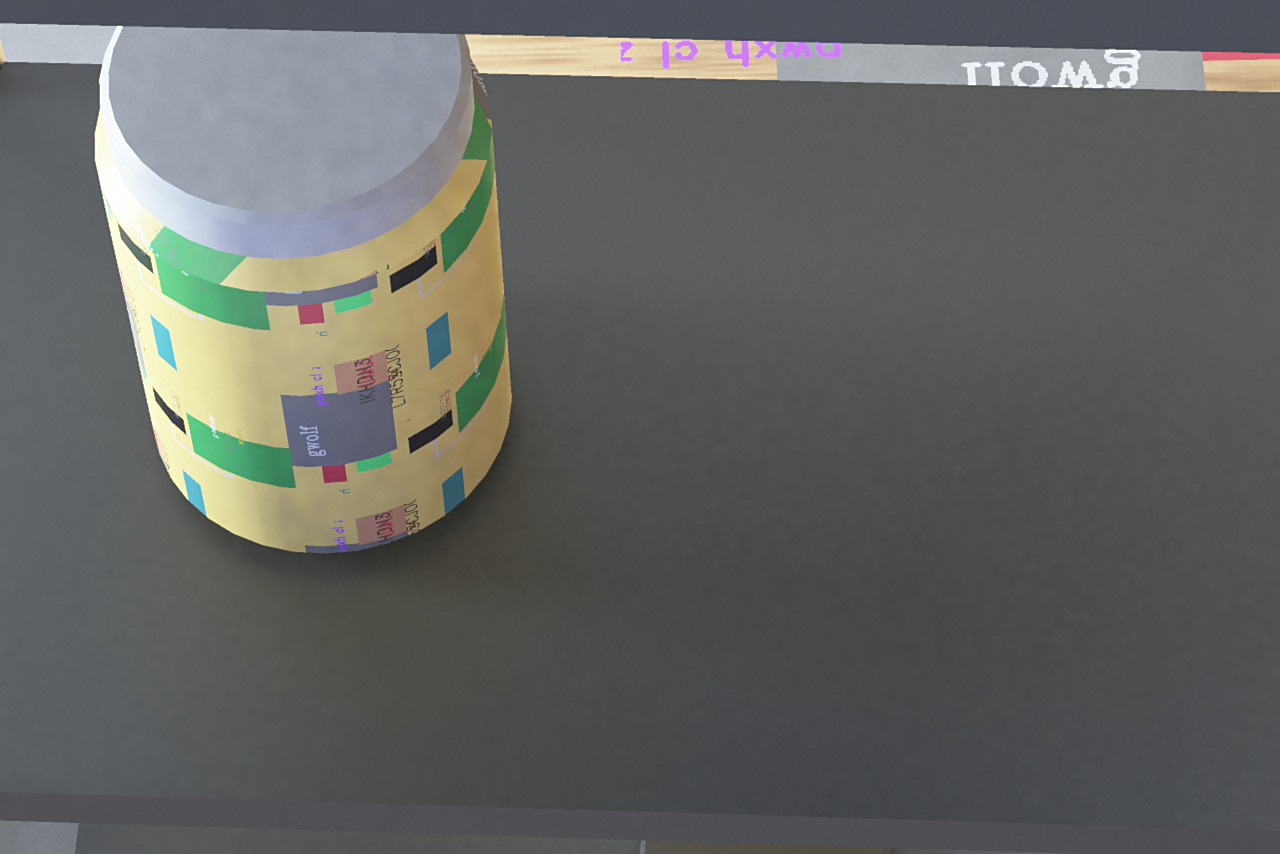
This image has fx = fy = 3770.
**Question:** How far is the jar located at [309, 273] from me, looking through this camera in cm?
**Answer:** 76.1cm

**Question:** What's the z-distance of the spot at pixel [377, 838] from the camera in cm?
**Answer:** 111.8cm

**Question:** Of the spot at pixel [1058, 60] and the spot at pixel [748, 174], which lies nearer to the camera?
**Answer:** the spot at pixel [748, 174]

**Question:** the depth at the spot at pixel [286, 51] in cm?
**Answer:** 77.0cm

